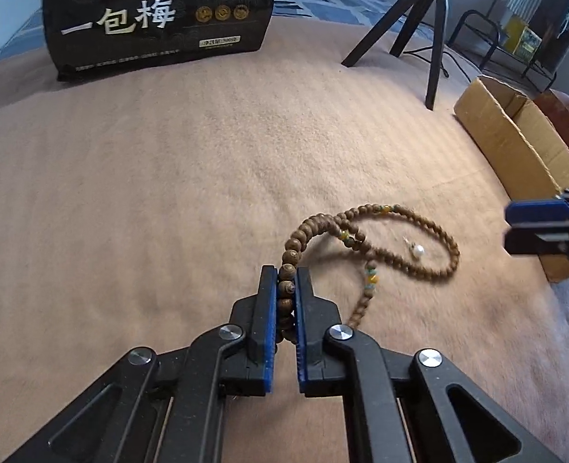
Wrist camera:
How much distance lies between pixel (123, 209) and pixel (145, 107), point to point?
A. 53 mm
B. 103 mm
B
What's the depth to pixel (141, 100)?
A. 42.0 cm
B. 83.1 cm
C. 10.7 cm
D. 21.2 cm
D
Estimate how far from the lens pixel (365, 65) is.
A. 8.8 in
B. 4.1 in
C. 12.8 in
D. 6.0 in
C
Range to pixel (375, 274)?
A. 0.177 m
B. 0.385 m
A
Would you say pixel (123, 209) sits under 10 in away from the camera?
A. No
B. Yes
B
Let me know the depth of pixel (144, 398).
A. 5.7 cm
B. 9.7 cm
A
